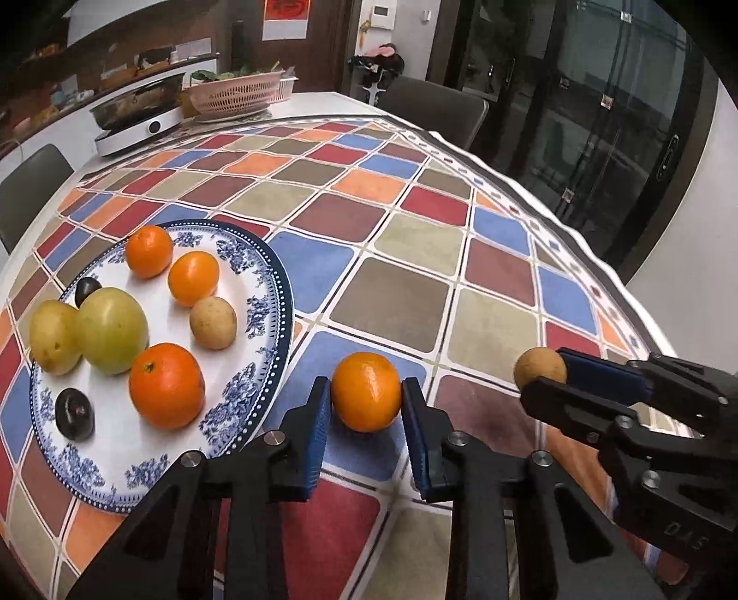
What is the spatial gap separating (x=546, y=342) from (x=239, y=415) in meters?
0.201

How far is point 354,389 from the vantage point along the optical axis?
10.9cm

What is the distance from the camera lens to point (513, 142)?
1.099 metres

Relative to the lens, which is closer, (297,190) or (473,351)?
(473,351)

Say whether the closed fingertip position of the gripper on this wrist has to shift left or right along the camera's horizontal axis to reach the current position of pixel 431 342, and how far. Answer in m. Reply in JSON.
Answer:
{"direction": "right", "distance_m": 0.039}

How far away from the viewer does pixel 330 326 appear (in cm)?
16.4

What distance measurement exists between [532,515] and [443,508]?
0.226 ft

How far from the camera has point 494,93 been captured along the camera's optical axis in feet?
5.963

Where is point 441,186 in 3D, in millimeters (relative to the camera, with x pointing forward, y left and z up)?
(311, -91, 155)

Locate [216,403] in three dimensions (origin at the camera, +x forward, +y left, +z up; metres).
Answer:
(0.117, 0.072, -0.043)

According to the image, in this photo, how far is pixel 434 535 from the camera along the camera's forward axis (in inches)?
3.81

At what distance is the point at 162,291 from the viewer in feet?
0.525

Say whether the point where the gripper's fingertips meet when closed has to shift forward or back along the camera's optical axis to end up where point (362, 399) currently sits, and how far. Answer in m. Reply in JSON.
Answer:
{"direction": "back", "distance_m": 0.023}

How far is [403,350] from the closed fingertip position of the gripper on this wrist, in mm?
39

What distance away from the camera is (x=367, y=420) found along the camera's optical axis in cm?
10.7

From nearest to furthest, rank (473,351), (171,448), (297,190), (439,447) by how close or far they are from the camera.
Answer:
1. (439,447)
2. (171,448)
3. (473,351)
4. (297,190)

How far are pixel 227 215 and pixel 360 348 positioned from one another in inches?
6.97

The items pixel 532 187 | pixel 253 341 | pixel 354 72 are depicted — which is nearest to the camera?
pixel 253 341

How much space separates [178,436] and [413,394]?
110mm

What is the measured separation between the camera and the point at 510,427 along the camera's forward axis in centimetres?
13.4

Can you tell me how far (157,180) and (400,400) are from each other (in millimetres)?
403

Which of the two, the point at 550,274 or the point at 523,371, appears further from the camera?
the point at 550,274

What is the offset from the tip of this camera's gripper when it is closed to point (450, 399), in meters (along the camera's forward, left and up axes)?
(0.012, -0.046, -0.011)

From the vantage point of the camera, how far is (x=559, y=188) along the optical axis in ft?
3.146

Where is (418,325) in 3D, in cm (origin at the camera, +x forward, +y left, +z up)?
(17.2, -3.2, -0.7)

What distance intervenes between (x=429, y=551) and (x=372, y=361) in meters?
0.094
